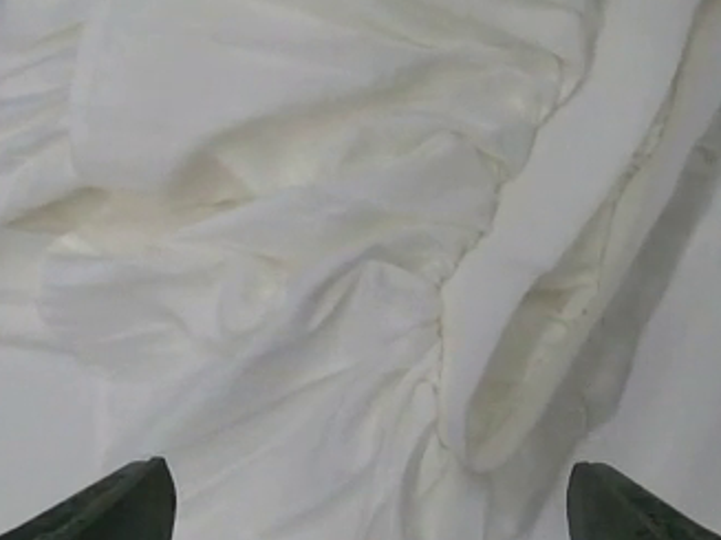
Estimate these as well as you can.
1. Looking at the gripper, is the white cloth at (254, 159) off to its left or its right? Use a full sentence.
In the photo, the white cloth is found to the left of the gripper.
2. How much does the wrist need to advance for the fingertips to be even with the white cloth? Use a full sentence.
Depth-wise, along the approach, the white cloth lies in front of the fingers by 0.199 m.
